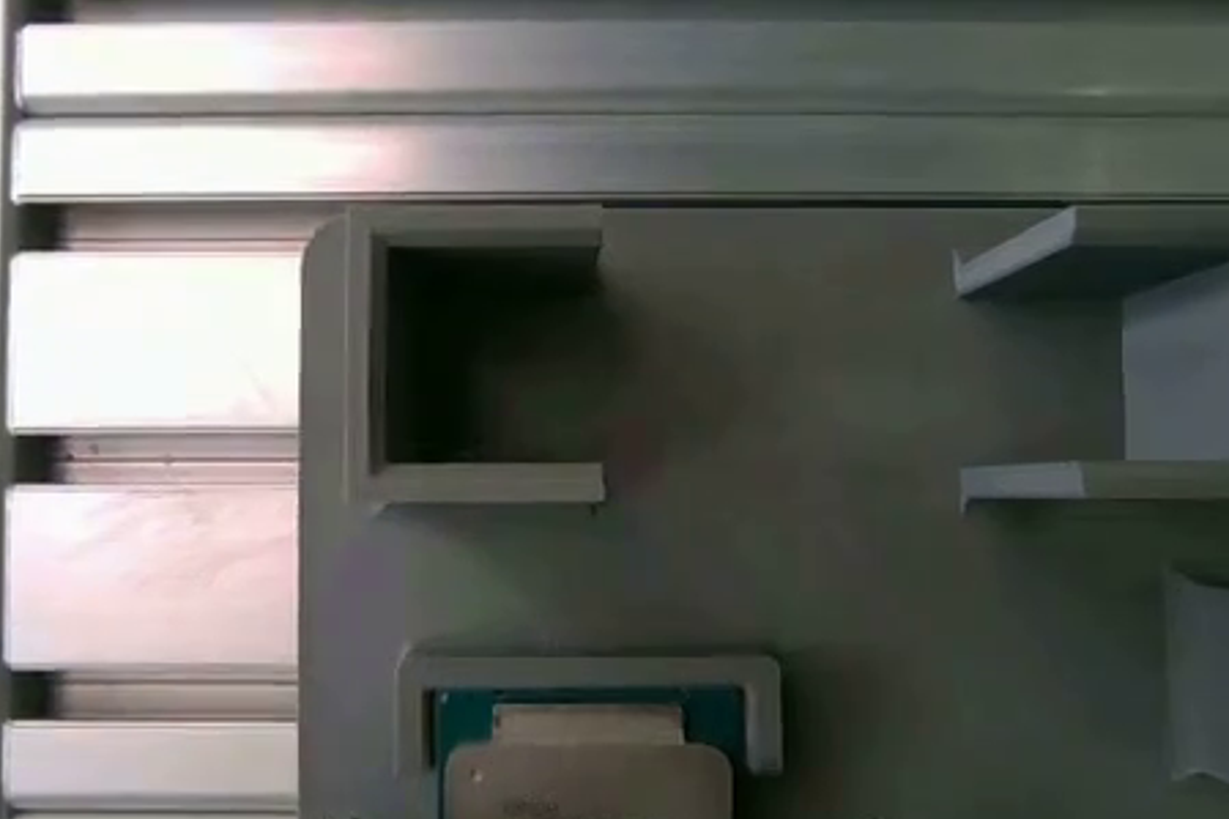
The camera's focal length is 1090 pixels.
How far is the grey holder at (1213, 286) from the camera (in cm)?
14.1
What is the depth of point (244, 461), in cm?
18.6
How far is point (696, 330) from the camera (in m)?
0.18
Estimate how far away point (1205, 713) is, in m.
0.17
